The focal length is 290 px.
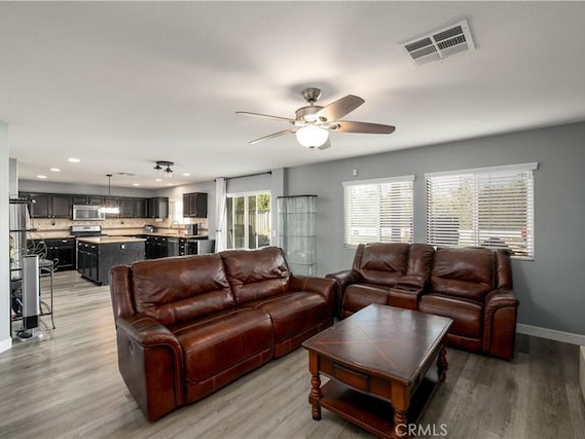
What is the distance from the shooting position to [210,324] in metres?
2.49

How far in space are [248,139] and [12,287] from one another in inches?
145

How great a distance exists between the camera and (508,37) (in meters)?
1.78

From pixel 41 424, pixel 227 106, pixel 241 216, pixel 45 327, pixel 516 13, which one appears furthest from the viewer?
pixel 241 216

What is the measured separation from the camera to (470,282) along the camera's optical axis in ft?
12.0

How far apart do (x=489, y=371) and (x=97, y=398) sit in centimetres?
345

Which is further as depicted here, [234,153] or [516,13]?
[234,153]

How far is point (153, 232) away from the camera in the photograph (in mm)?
10100

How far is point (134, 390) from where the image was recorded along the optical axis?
220 centimetres

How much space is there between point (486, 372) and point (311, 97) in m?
2.97

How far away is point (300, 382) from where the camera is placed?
2583 millimetres

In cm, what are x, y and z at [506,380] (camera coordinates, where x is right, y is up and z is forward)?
(188, -142, 262)

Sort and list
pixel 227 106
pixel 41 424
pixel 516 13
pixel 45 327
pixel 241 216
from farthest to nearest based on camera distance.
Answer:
pixel 241 216
pixel 45 327
pixel 227 106
pixel 41 424
pixel 516 13

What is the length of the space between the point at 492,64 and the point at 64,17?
2679 mm

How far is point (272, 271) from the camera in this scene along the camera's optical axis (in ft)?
12.3

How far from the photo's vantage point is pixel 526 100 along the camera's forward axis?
2.74 m

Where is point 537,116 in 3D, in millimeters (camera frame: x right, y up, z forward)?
(2607, 1099, 3191)

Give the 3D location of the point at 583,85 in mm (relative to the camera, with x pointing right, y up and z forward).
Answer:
(2367, 1090, 2445)

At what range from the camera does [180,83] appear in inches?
91.1

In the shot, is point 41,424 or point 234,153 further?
point 234,153

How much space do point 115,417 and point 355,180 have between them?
4.47 m

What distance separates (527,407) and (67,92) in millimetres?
4468
